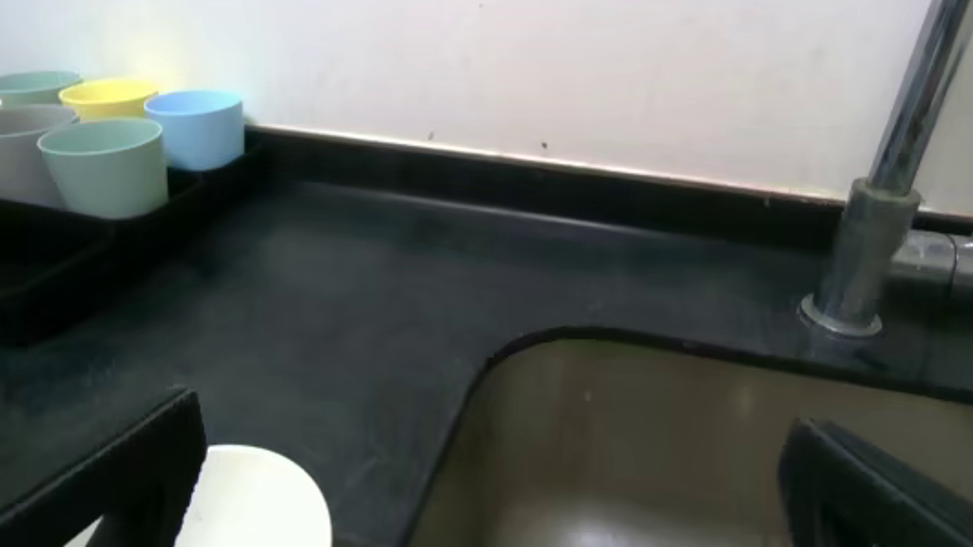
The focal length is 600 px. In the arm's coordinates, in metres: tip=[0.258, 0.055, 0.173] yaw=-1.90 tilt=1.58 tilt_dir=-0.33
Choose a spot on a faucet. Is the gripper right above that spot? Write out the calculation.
Faucet: pixel (884, 248)
Spot straight below the gripper: below the image
Gap right in the image ≈ 0.229 m
Gap up in the image ≈ 0.235 m
Image right, in the arm's axes = (cos(yaw), sin(yaw)) = (cos(-1.90), sin(-1.90)) = (-0.323, -0.946)
Image up, in the arm's axes = (-sin(yaw), cos(yaw)) = (0.946, -0.323)
Move = gap right · image right + gap up · image up = 0.229 · (-0.323, -0.946) + 0.235 · (0.946, -0.323) = (0.148, -0.293) m
Target = tip + move = (0.258, 0.055) + (0.148, -0.293) = (0.406, -0.238) m
Distance to move = √(0.148² + (-0.293)²) = 0.328 m
Lined up (within 0.02 m)? 0.328 ≥ 0.02, so no
